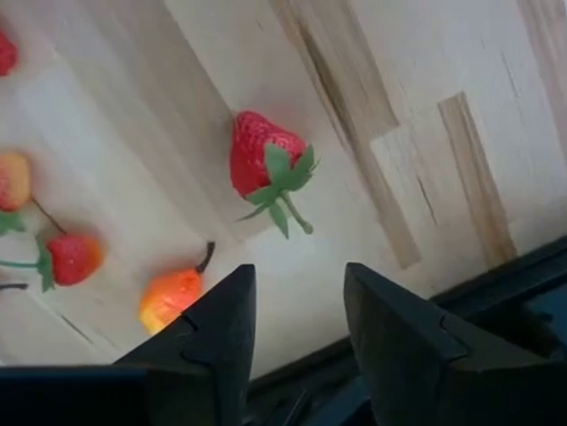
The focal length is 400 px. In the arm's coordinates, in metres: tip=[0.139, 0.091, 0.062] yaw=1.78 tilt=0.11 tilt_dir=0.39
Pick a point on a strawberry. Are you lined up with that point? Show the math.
Strawberry: pixel (267, 156)
Spot straight below the gripper: (290, 183)
Error right in the image: about -0.011 m
Error up in the image: about 0.023 m
Image right, in the arm's axes = (cos(yaw), sin(yaw)) = (cos(1.78), sin(1.78)) = (-0.208, 0.978)
Image up, in the arm's axes = (-sin(yaw), cos(yaw)) = (-0.978, -0.208)
Move = error right * image right + error up * image up = -0.011 * (-0.208, 0.978) + 0.023 * (-0.978, -0.208) = (-0.020, -0.016) m
Goal = tip + move = (0.139, 0.091) + (-0.020, -0.016) = (0.119, 0.075) m
Length of the move = sqrt((-0.020)^2 + (-0.016)^2) = 0.026 m
Lined up (within 0.02 m)? 0.026 >= 0.02, so no
